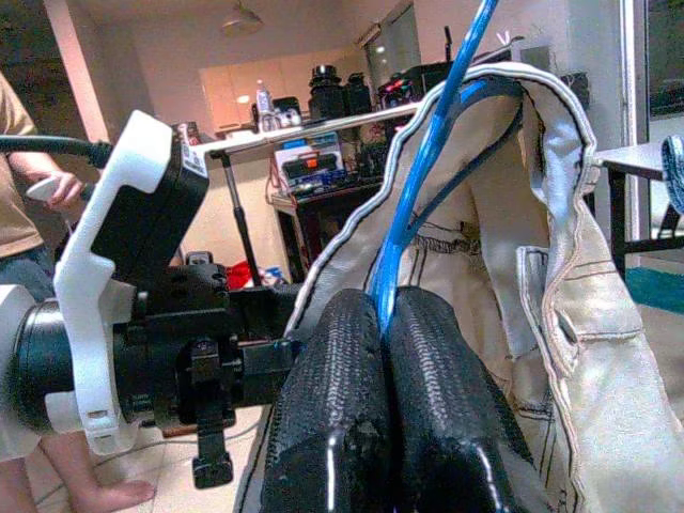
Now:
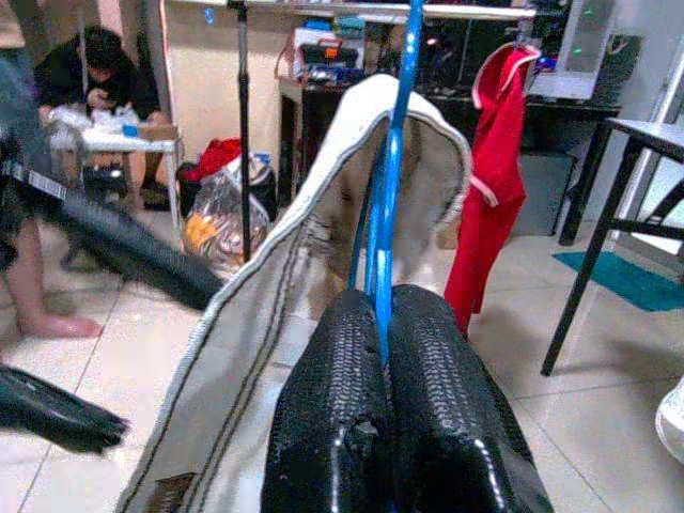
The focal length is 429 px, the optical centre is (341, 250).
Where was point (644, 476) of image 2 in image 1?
out of view
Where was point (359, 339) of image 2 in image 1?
on the gripper
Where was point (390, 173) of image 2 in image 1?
moved
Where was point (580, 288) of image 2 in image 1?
hidden
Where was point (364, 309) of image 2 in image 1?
on the gripper
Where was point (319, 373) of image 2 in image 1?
on the gripper
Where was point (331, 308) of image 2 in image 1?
on the gripper
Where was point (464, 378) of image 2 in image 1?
on the gripper
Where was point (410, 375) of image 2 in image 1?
on the gripper
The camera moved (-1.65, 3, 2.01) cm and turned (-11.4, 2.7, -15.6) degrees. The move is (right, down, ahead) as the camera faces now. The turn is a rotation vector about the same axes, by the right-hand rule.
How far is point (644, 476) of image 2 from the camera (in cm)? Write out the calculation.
In image 1: out of view, so can't triangulate
Depth by eye ≈ 91.3 cm
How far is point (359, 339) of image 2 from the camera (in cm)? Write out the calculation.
In image 1: it moves with the camera, so can't triangulate
Depth by eye ≈ 6.9 cm
